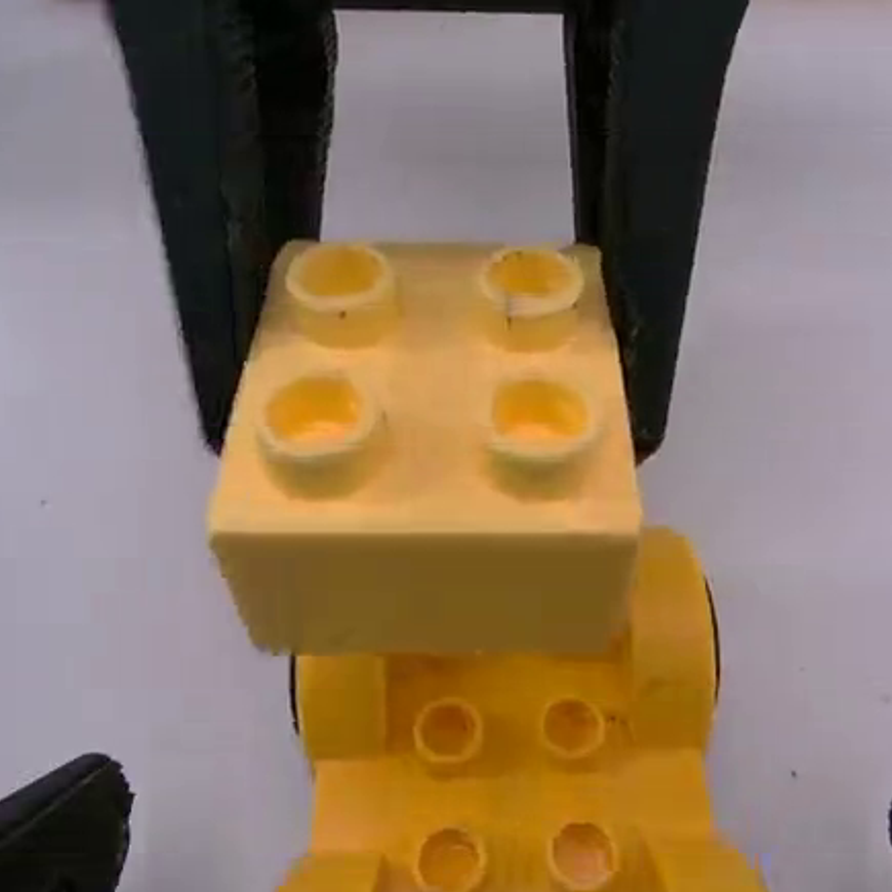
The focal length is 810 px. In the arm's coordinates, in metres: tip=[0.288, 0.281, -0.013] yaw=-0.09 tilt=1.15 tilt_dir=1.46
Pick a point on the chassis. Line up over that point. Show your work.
Chassis: at (513, 790)
Spot straight below the gripper: (516, 796)
Offset right in the picture ≈ 0.000 m
Offset up in the picture ≈ 0.003 m
Picture right, in the arm's axes = (cos(yaw), sin(yaw)) = (cos(-0.09), sin(-0.09)) = (0.996, -0.090)
Picture up, in the arm's axes = (-sin(yaw), cos(yaw)) = (0.090, 0.996)
Move = offset right × picture right + offset up × picture up = 0.000 × (0.996, -0.090) + 0.003 × (0.090, 0.996) = (0.000, 0.003) m
Target = tip + move = (0.288, 0.281) + (0.000, 0.003) = (0.288, 0.284) m
Length of the move = √(0.000² + 0.003²) = 0.003 m
Already lined up (within 0.02 m)? 0.003 < 0.02, so yes
